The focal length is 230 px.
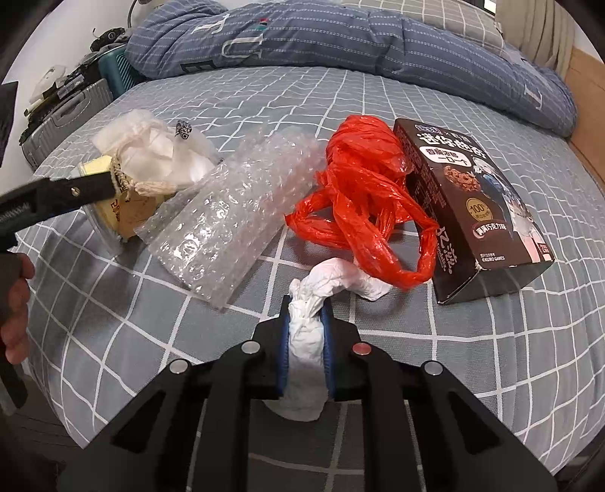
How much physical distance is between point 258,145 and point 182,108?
1.107 ft

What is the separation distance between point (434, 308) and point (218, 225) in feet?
0.444

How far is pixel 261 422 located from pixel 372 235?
98 millimetres

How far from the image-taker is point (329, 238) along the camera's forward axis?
11.2cm

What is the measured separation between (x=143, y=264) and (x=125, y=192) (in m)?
0.056

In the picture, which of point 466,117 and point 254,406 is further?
point 466,117

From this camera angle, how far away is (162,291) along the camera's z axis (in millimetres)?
129

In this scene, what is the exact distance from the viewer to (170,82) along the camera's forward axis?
551 millimetres

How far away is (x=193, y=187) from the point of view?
5.22 inches

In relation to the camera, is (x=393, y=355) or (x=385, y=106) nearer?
(x=393, y=355)

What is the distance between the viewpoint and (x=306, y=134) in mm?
163

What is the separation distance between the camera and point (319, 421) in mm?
85

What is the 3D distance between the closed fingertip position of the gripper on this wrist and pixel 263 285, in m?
0.031

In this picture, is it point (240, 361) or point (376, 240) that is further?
point (376, 240)

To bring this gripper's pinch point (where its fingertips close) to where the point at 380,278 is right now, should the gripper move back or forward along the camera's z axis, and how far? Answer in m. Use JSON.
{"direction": "back", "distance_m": 0.041}

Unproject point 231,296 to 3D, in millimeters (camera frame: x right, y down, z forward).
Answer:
(-45, 29, 128)

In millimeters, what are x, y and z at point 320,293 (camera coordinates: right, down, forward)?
(5, 19, 95)

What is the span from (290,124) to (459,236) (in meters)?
0.232

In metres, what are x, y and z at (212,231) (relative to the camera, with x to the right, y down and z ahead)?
(-0.052, -0.008, 0.120)

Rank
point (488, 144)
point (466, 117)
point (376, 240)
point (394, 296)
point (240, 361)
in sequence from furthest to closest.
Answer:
point (466, 117) > point (488, 144) > point (394, 296) > point (376, 240) > point (240, 361)

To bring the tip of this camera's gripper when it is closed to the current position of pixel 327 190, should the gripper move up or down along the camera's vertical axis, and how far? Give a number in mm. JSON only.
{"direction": "up", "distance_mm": 66}

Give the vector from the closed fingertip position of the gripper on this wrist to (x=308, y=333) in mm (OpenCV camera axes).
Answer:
(-1, -4, -46)

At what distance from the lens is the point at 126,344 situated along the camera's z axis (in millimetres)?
103

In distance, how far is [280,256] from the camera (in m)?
0.146

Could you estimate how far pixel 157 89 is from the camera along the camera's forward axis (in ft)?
1.708

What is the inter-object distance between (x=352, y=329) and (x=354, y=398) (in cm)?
3.0

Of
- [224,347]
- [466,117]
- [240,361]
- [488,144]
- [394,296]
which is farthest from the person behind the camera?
[466,117]
